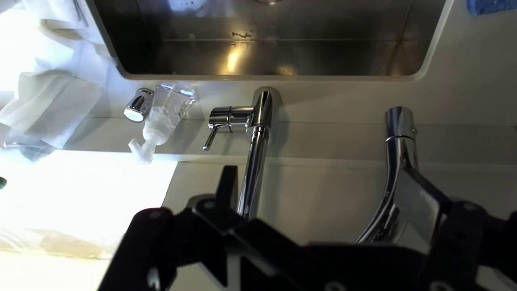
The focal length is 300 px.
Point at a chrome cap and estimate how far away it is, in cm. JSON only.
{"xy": [138, 105], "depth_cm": 56.7}
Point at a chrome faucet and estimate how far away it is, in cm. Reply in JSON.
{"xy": [264, 106], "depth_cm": 52.5}
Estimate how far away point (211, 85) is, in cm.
57.0
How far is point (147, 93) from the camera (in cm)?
58.8
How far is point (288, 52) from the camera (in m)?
0.652
